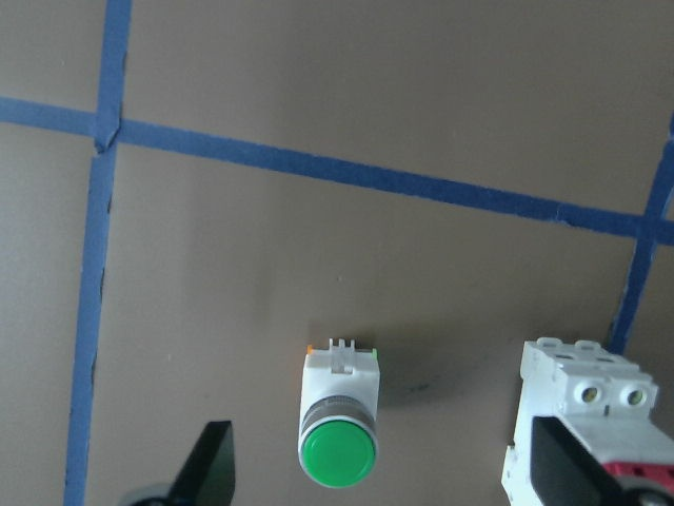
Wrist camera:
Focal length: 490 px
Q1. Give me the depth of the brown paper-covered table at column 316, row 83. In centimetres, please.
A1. 20

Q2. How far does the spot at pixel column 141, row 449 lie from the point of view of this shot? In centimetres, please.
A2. 23

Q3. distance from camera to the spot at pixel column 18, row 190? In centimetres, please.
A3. 21

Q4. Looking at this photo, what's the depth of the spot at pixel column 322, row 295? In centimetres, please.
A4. 22

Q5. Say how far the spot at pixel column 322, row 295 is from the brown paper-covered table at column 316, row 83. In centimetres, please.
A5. 9

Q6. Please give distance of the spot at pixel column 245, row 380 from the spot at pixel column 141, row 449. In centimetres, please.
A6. 6

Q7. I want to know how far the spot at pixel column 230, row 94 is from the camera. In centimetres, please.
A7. 20

